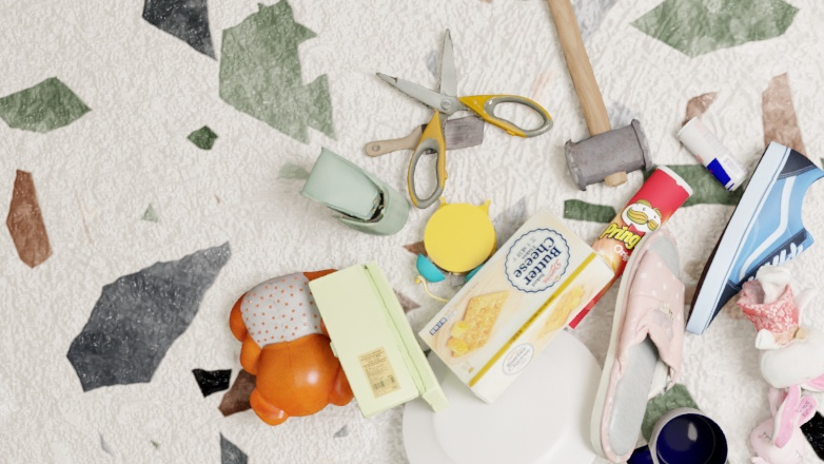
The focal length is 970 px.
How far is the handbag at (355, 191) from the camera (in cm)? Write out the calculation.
Opposite edges: (311, 169), (403, 226)
Real span across the line of sight ≈ 12.6 cm
Apparent span = √((403 − 311)² + (226 − 169)²) = 108 px
Depth = focal length × real span ÷ apparent span = 970 × 12.6 ÷ 108 = 113.2 cm
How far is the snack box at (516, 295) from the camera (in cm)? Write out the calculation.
Opposite edges: (582, 240), (453, 373)
Real span across the line of sight ≈ 21.0 cm
Apparent span = √((582 − 453)² + (373 − 240)²) = 185 px
Depth = focal length × real span ÷ apparent span = 970 × 21.0 ÷ 185 = 110.1 cm
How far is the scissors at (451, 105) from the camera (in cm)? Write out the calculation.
Opposite edges: (410, 201), (549, 112)
Real span across the line of sight ≈ 19.8 cm
Apparent span = √((549 − 410)² + (201 − 112)²) = 165 px
Depth = focal length × real span ÷ apparent span = 970 × 19.8 ÷ 165 = 116.4 cm
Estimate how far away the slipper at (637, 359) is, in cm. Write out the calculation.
Opposite edges: (665, 229), (617, 462)
Real span across the line of sight ≈ 26.4 cm
Apparent span = √((665 − 617)² + (462 − 229)²) = 238 px
Depth = focal length × real span ÷ apparent span = 970 × 26.4 ÷ 238 = 107.6 cm
